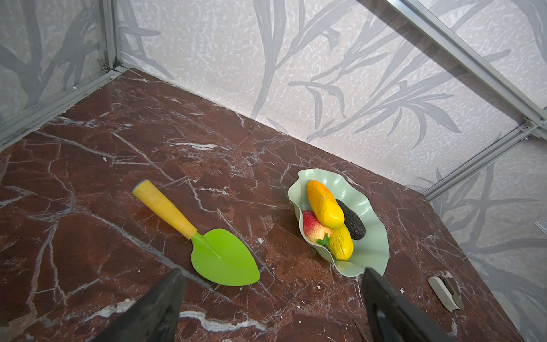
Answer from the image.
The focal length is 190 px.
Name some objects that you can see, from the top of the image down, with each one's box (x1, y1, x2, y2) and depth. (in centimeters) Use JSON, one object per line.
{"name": "pale green bowl", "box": [288, 169, 389, 277], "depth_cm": 38.1}
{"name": "green garden trowel", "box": [132, 180, 260, 286], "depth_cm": 28.6}
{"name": "yellow mango", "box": [307, 180, 344, 229], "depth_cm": 34.4}
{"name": "black avocado", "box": [336, 199, 366, 240], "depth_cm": 39.7}
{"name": "yellow mango", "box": [327, 224, 354, 261], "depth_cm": 36.4}

